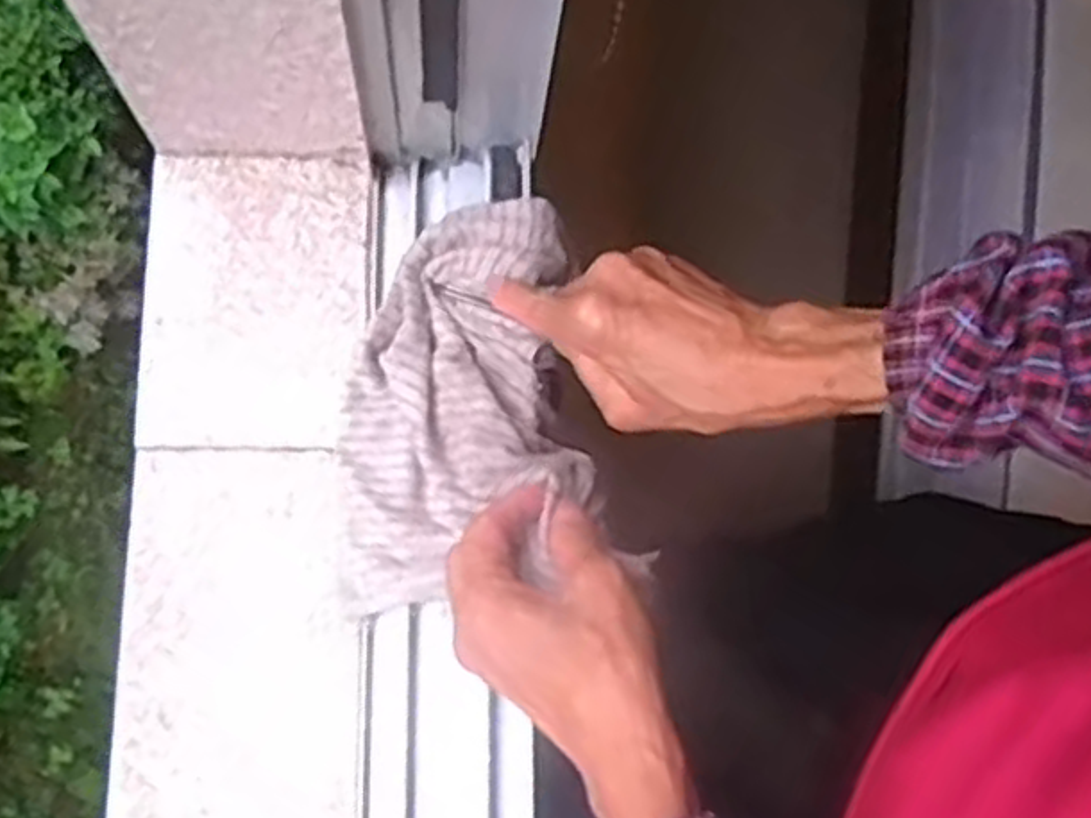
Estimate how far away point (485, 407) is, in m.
0.495
